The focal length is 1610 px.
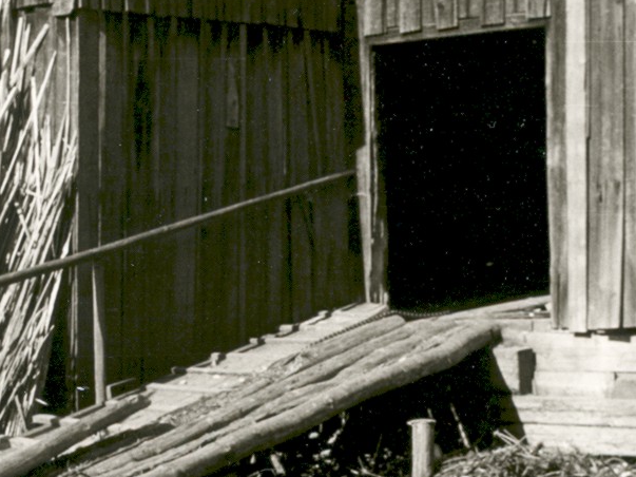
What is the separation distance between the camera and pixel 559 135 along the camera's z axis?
11.7m

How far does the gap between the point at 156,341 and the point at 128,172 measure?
4.14 feet

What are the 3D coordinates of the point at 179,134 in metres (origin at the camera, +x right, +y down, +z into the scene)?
(-1.05, -0.78, 12.17)

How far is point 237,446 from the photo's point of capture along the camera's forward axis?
29.6 ft

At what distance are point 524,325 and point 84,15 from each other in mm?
3883

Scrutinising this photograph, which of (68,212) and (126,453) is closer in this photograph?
(126,453)

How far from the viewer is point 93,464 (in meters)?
9.27

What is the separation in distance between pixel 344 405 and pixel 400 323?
86.9 inches

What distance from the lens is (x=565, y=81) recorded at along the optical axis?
11711 millimetres

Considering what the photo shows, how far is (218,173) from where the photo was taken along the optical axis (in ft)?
40.7

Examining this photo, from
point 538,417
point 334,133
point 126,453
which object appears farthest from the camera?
point 334,133

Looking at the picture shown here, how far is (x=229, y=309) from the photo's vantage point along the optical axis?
1233 cm

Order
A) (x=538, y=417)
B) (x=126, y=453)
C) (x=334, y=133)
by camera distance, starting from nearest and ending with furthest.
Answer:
(x=126, y=453)
(x=538, y=417)
(x=334, y=133)

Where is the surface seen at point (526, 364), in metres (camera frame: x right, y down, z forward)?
(1.47, 0.89, 11.38)

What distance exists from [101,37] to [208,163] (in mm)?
1310

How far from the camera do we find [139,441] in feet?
31.7

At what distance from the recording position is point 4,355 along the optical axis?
35.7 ft

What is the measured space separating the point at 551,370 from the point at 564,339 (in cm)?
24

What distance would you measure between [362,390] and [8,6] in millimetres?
4045

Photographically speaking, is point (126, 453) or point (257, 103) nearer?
point (126, 453)

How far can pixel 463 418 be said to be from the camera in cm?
1147

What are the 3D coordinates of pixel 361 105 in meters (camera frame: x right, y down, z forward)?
(0.35, -1.08, 13.12)

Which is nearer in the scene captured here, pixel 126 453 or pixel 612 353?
pixel 126 453
